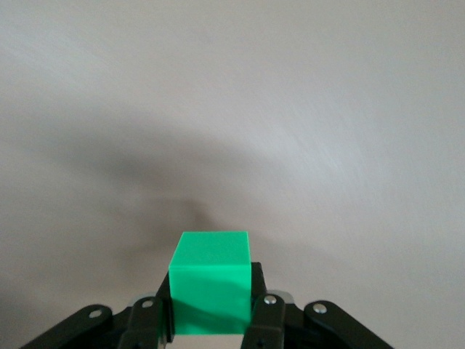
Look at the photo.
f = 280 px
Q1. What is the depth value of the green cube? Answer in a sentence.
A1. Relative to the camera, the green cube sits at a depth of 119 mm.

Q2. Do you know how wide the green cube is? Answer in a sentence.
A2. For the green cube, the width is 35 mm.

